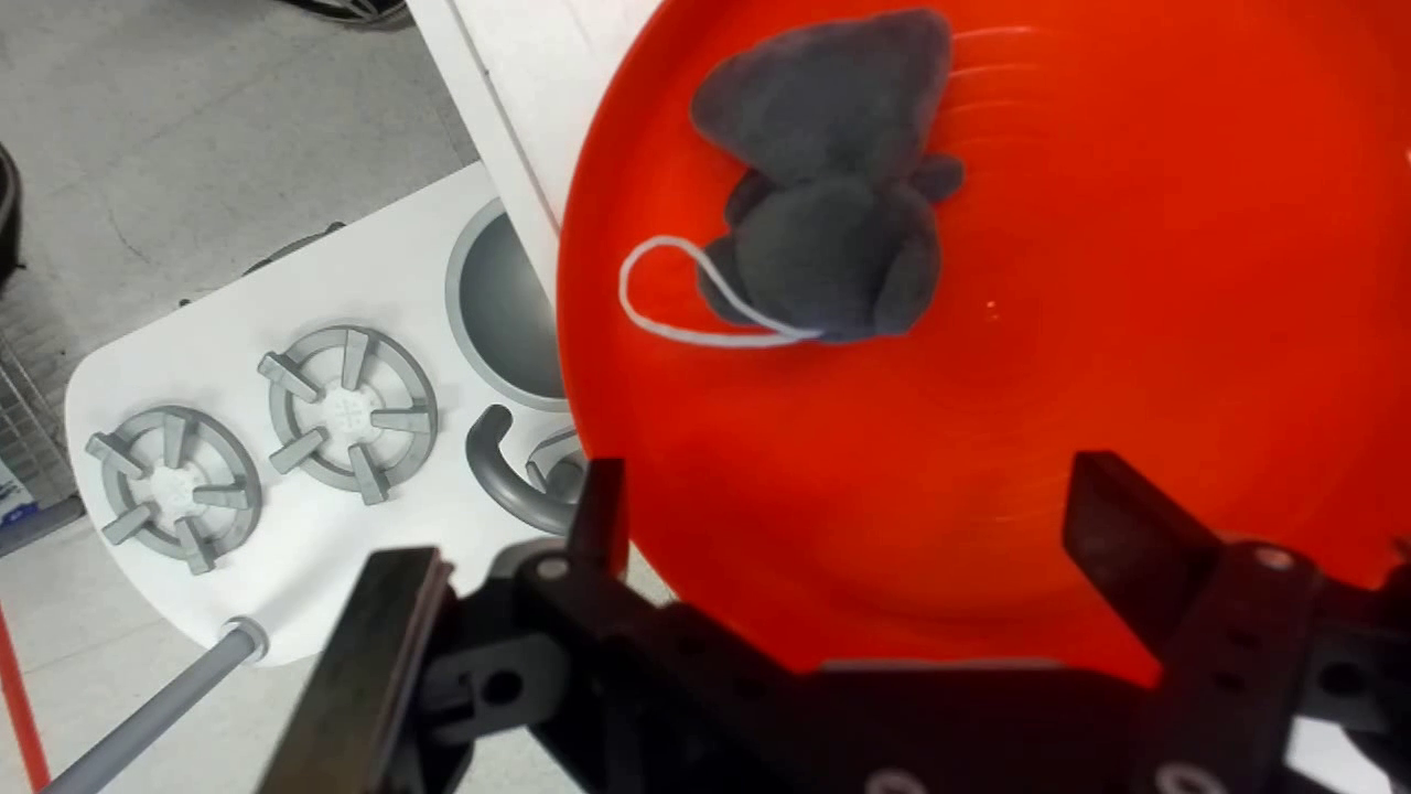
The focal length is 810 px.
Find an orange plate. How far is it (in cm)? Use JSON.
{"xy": [1169, 321], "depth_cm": 17.2}
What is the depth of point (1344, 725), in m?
0.114
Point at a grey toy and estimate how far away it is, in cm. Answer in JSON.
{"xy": [816, 106], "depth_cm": 14.0}
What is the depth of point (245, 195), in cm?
102.8
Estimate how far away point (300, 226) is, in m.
1.030
